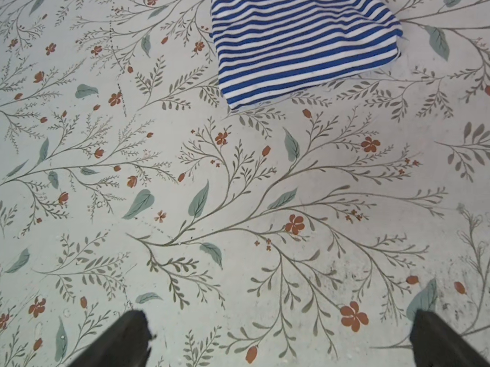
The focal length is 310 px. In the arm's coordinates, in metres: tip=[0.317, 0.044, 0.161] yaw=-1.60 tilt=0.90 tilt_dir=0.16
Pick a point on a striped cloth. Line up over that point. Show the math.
Striped cloth: pixel (304, 28)
Where the gripper would land: (325, 310)
Gap right in the picture ≈ -0.004 m
Gap up in the picture ≈ 0.230 m
Picture right, in the arm's axes = (cos(yaw), sin(yaw)) = (cos(-1.60), sin(-1.60)) = (-0.029, -1.000)
Picture up, in the arm's axes = (-sin(yaw), cos(yaw)) = (1.000, -0.029)
Move = gap right × picture right + gap up × picture up = -0.004 × (-0.029, -1.000) + 0.230 × (1.000, -0.029) = (0.230, -0.003) m
Goal = tip + move = (0.317, 0.044) + (0.230, -0.003) = (0.547, 0.041) m
Length of the move = √(0.230² + (-0.003)²) = 0.230 m
Lined up already (within 0.02 m)? 0.230 ≥ 0.02, so no
